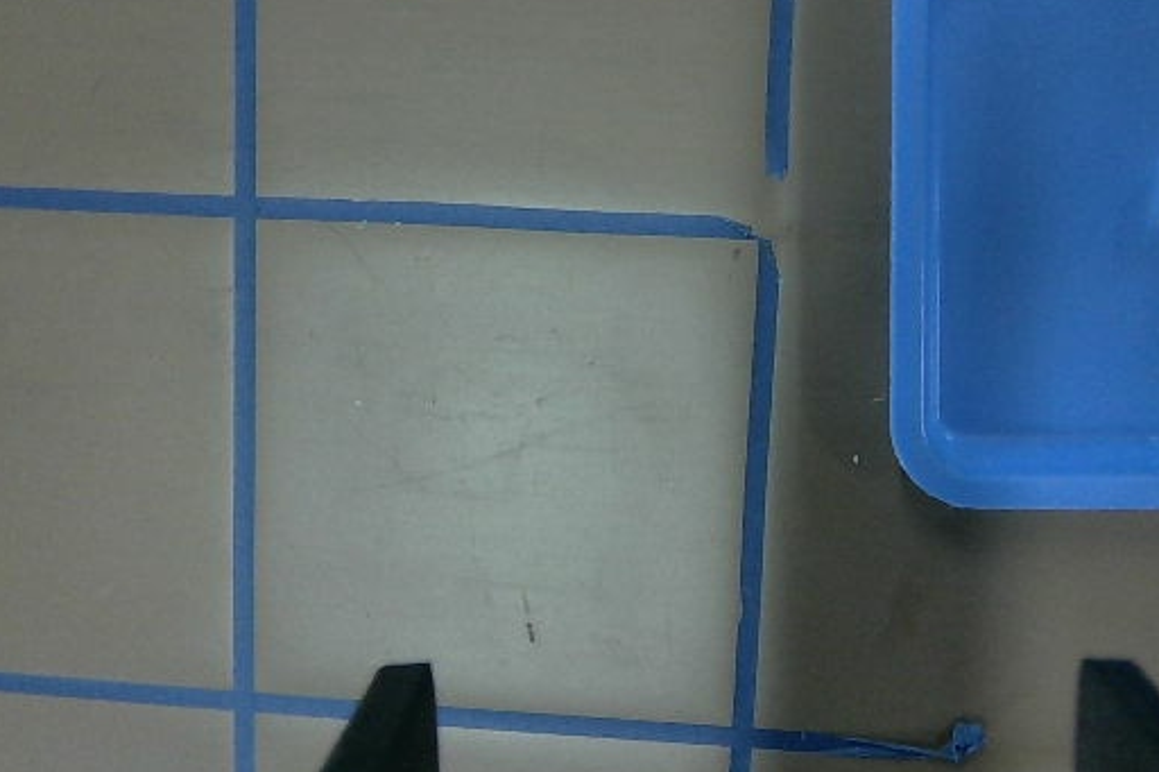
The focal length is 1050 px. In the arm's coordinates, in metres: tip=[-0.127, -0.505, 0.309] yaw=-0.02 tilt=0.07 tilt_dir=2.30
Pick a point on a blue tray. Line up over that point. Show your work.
Blue tray: pixel (1110, 19)
Spot straight below the gripper: (746, 377)
Offset right in the image ≈ 0.159 m
Offset up in the image ≈ 0.154 m
Image right, in the arm's axes = (cos(yaw), sin(yaw)) = (cos(-0.02), sin(-0.02)) = (1.000, -0.020)
Image up, in the arm's axes = (-sin(yaw), cos(yaw)) = (0.020, 1.000)
Move = offset right × image right + offset up × image up = 0.159 × (1.000, -0.020) + 0.154 × (0.020, 1.000) = (0.162, 0.151) m
Target = tip + move = (-0.127, -0.505) + (0.162, 0.151) = (0.035, -0.354) m
Length of the move = √(0.162² + 0.151²) = 0.221 m
Lined up to begin with (within 0.02 m)? 0.221 ≥ 0.02, so no
